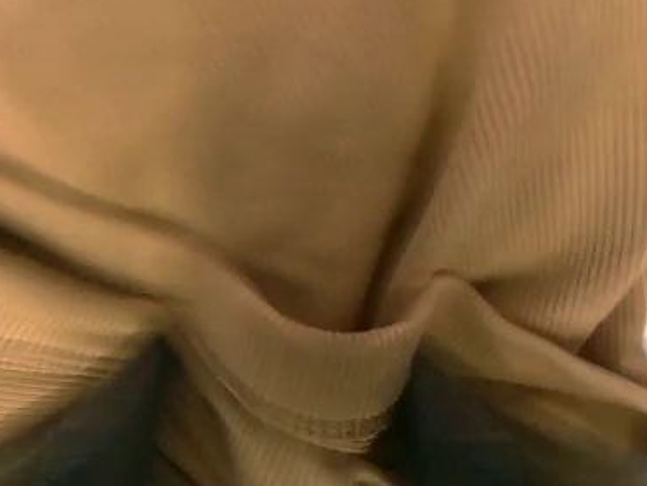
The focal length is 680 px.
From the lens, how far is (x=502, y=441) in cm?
8.7

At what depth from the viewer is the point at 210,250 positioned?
0.389ft

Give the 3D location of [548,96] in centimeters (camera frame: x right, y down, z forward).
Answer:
(3.6, -2.3, 11.1)

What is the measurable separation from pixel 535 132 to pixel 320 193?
0.120 ft

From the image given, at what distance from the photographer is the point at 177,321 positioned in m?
0.124

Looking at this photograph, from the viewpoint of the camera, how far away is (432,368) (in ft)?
0.389

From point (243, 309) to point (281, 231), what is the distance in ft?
0.050

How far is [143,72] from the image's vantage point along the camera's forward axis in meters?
0.109

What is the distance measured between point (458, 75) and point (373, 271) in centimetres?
3.7

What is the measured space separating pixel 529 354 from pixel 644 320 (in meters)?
0.035

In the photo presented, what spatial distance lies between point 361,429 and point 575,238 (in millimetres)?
51

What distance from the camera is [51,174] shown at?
11.4cm

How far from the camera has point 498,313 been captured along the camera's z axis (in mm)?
128

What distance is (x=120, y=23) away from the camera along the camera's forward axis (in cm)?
10.7

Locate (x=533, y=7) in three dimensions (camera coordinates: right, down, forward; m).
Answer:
(0.032, -0.036, 0.106)

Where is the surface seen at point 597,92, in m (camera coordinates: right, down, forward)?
(0.044, -0.024, 0.112)

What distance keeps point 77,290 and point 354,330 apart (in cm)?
5.2

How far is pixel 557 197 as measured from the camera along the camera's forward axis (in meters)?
0.118
